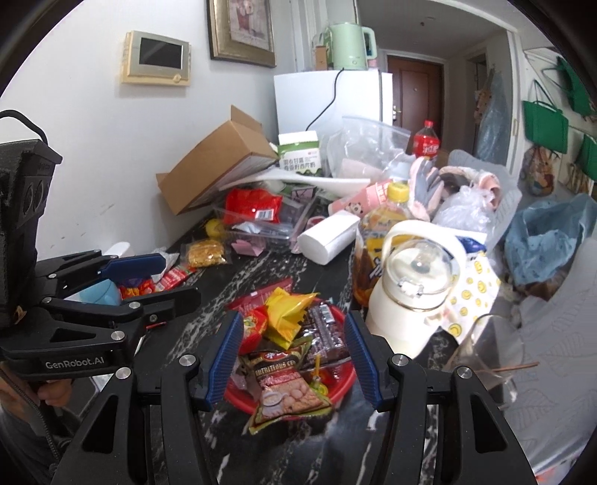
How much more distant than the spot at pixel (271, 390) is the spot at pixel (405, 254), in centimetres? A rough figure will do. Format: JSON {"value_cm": 5}
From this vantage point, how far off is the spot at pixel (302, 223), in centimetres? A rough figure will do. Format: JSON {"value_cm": 51}
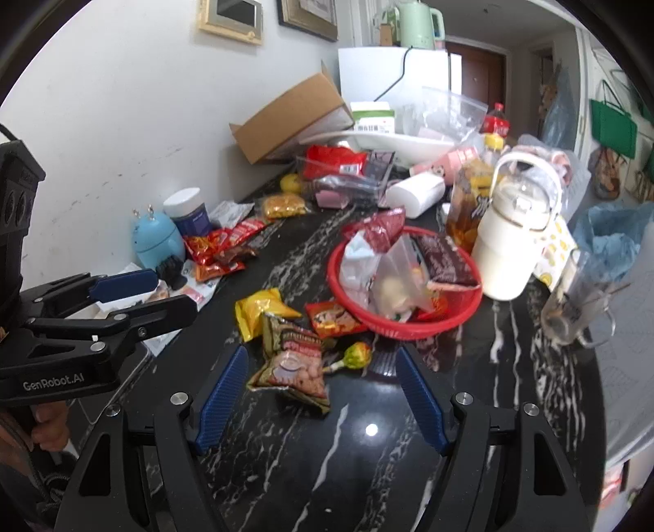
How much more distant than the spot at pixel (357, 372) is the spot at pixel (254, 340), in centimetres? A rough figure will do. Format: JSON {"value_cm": 4}
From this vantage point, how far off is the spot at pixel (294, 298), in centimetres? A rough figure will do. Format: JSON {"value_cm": 33}
